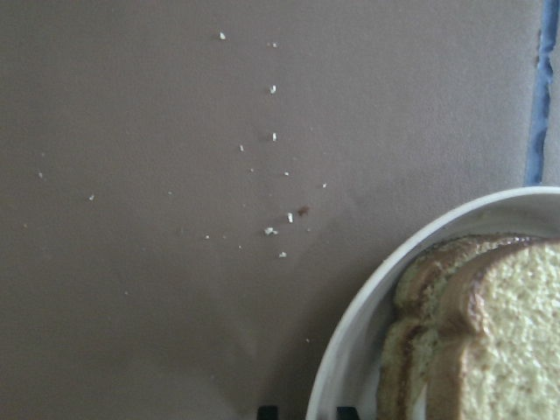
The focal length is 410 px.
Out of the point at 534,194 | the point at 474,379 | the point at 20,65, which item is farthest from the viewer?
the point at 534,194

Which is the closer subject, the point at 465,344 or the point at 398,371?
the point at 465,344

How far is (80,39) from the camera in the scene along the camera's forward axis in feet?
0.492

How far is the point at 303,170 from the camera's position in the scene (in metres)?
0.168

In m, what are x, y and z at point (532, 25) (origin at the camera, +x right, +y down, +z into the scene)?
(0.120, -0.089, 0.192)

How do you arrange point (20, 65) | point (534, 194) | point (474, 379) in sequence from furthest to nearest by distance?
point (534, 194) → point (20, 65) → point (474, 379)

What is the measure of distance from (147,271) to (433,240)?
11.7 cm

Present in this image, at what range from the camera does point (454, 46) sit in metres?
0.183

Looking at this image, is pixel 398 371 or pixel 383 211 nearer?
pixel 398 371

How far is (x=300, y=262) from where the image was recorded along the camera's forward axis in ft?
0.550

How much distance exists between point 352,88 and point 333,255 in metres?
0.071

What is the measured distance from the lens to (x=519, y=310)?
12.9 centimetres

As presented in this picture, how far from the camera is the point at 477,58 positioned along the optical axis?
0.610 ft

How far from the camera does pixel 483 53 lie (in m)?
0.187

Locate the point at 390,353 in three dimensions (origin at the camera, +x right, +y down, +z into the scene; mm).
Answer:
(42, 53, 154)

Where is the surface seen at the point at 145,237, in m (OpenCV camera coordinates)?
(-0.051, 0.010, 0.155)

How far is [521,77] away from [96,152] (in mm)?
190

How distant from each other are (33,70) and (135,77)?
3.5 cm

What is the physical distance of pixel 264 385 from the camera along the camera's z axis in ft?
0.539

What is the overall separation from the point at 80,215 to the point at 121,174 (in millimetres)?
21

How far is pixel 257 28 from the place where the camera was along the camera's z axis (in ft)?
0.539

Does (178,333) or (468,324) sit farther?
(178,333)

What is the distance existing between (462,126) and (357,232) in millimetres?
70
